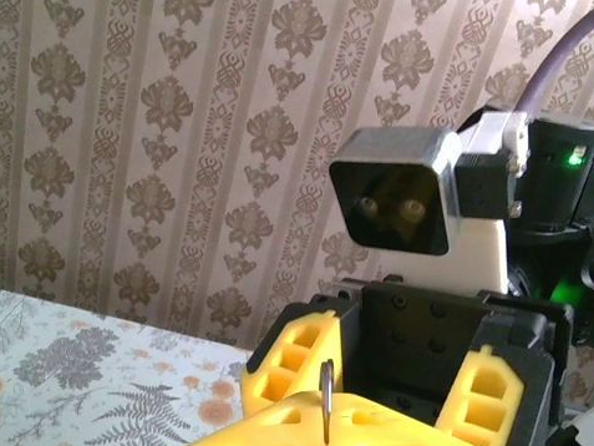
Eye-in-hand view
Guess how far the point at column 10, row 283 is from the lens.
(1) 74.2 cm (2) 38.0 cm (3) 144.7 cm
1
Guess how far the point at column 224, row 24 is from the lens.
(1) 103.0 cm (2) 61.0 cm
2
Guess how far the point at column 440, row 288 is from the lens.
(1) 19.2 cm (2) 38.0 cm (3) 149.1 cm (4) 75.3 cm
1
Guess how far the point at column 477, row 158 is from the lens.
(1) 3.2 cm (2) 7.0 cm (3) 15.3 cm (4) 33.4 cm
3
